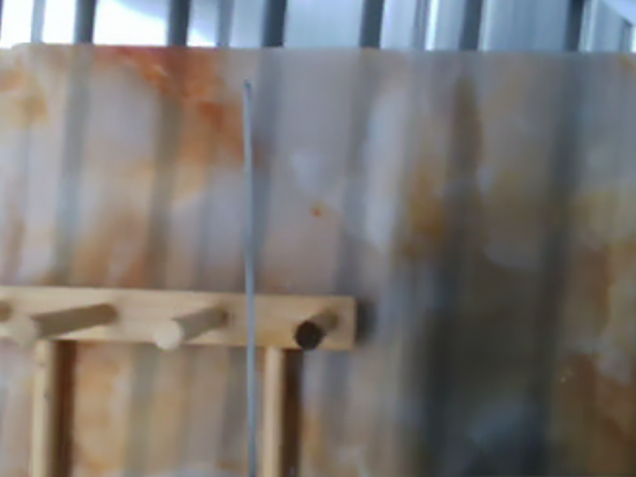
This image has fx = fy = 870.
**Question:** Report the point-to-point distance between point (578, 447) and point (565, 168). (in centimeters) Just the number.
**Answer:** 11.0

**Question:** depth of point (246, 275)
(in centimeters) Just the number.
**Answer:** 35.7

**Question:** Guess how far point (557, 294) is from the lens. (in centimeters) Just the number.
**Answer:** 35.1

